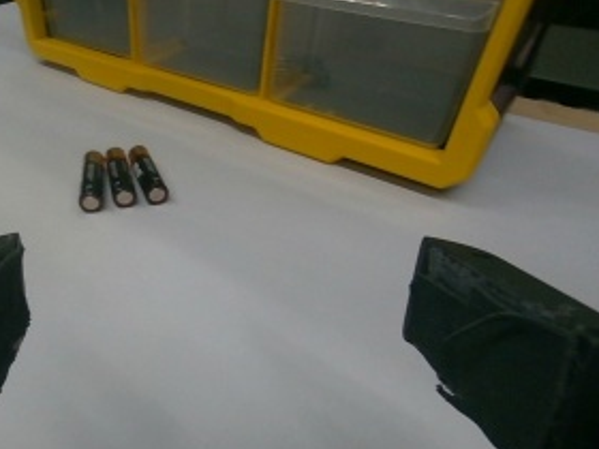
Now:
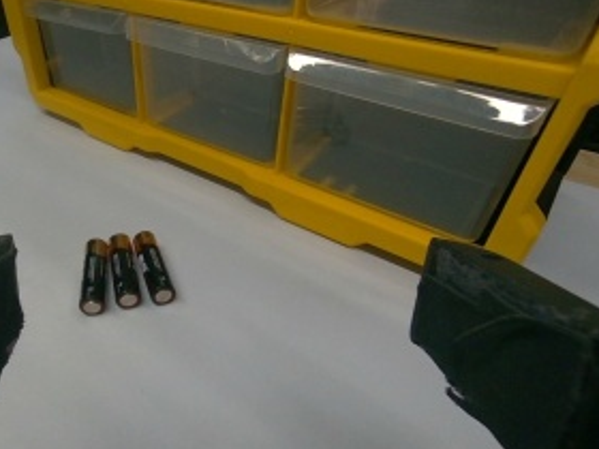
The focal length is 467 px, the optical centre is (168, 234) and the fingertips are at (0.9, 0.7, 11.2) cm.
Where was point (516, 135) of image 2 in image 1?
[472, 29]
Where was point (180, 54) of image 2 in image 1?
out of view
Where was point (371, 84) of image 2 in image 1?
out of view
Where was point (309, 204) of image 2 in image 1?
[291, 122]
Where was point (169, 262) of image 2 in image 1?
[161, 170]
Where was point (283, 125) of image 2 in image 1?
[268, 48]
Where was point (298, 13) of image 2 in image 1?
out of view
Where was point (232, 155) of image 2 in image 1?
[220, 86]
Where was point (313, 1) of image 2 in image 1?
out of view
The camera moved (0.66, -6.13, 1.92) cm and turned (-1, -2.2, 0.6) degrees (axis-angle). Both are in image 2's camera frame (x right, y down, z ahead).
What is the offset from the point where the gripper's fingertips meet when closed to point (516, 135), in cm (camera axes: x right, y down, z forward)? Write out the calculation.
Same point in image 1: (472, 29)
Lens distortion: small
Without the rotation = (472, 29) rotated by (1, 2.2, -0.6) degrees = (499, 10)
Shift in y = 10 - 135 = -125 px
Pixels from centre = 10 - 234 = -224 px
Depth = (focal length * move down - pixels from centre * move ahead) / shift = (467 * (-6.13) - (-224) * 1.92) / (-125) = (-2862.71 - (-430.08)) / (-125) = -2432.63 / (-125) = 19.5 cm
Right of the camera ≈ 14.8 cm
Down from the camera ≈ -4.2 cm
Offset = (right, down, depth) - fingertips = (14.8, -4.2, 19.5) - (0.9, 0.7, 11.2) = (13.9, -4.9, 8.3) cm
Between the fingers? no
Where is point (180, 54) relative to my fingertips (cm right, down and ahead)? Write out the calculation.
Same point in image 1: out of view, so can't triangulate
Depth by eye ≈ 30.7 cm
Right of the camera = (x - centre x) * depth / focal length = (180 - 168) * 30.7 / 467 = 0.8 cm
Down from the camera = (y - centre y) * depth / focal length = (54 - 234) * 30.7 / 467 = -11.8 cm
Offset = (right, down, depth) - fingertips = (0.8, -11.8, 30.7) - (0.9, 0.7, 11.2) = (-0.1, -12.5, 19.5) cm
Between the fingers? no
